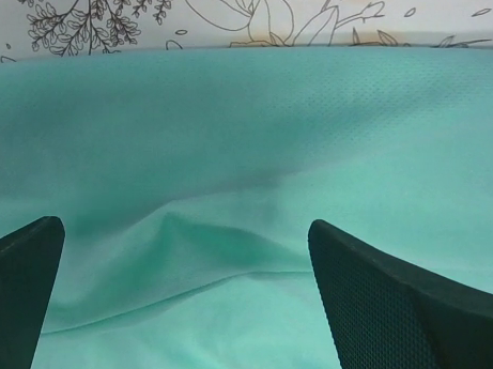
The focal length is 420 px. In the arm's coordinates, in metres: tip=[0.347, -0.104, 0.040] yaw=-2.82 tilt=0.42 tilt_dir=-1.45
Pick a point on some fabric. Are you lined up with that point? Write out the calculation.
Fabric: pixel (188, 167)
Spot straight below the gripper: (178, 200)
Gap right in the image ~ 0.004 m
Gap up in the image ~ 0.015 m
Image right, in the arm's axes = (cos(yaw), sin(yaw)) = (cos(-2.82), sin(-2.82)) = (-0.949, -0.316)
Image up, in the arm's axes = (-sin(yaw), cos(yaw)) = (0.316, -0.949)
Move = gap right * image right + gap up * image up = 0.004 * (-0.949, -0.316) + 0.015 * (0.316, -0.949) = (0.001, -0.015) m
Goal = tip + move = (0.347, -0.104) + (0.001, -0.015) = (0.348, -0.119) m
Length of the move = sqrt(0.001**2 + (-0.015)**2) = 0.015 m
Lined up (within 0.02 m)? 0.015 < 0.02, so yes
